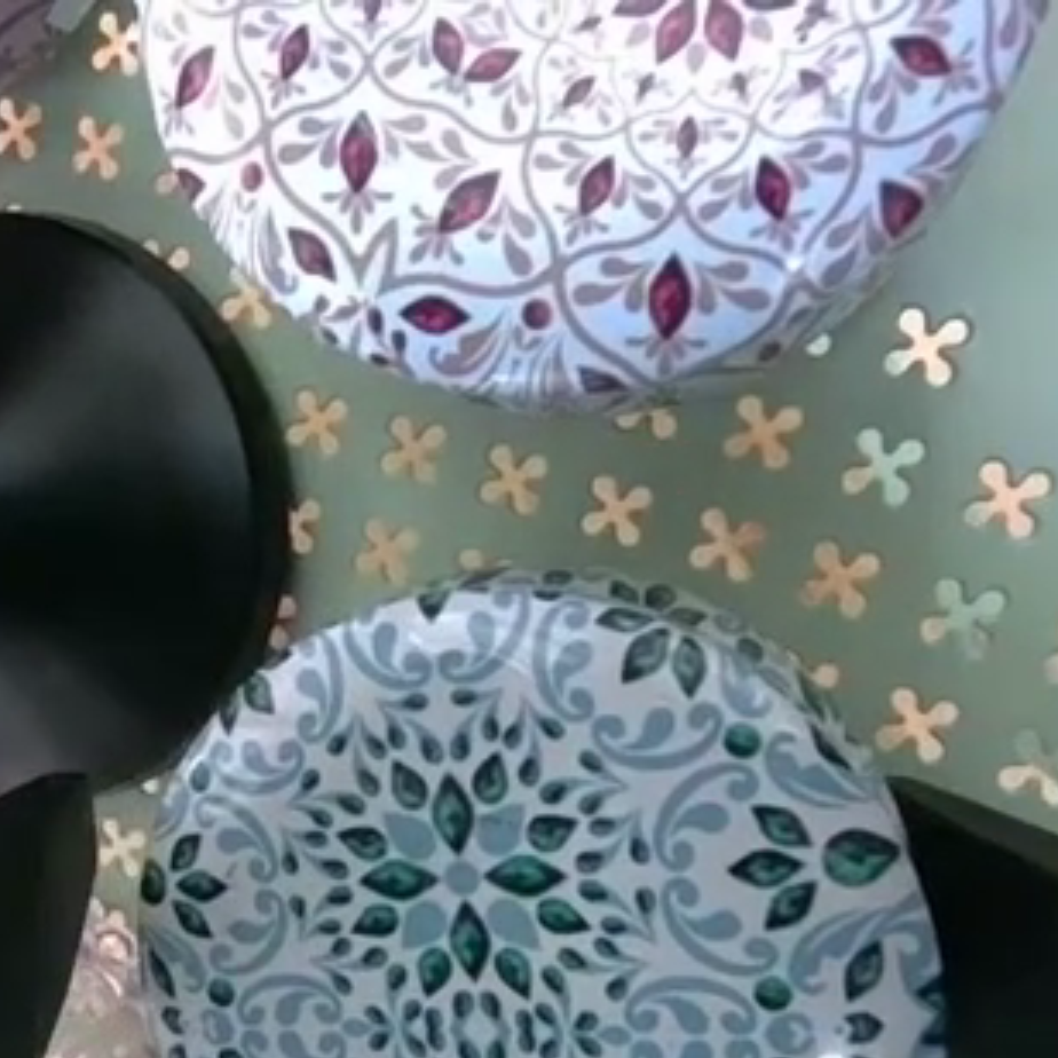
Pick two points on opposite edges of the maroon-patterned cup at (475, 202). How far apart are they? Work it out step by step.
Actual span ≈ 5.0 cm
Endpoints: (194, 202), (939, 202)
Span in pixels = 939 - 194 = 745 px
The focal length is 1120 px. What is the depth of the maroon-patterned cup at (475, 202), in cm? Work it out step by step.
Distance = focal length × actual span / span in pixels = 1120 × 5.0 / 745 = 7.5 cm
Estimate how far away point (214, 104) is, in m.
0.08
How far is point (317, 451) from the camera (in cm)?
12.1
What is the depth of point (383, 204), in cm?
7.5
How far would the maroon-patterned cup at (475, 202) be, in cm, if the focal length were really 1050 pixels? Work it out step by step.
Distance = focal length × actual span / span in pixels = 1050 × 5.0 / 745 = 7.0 cm
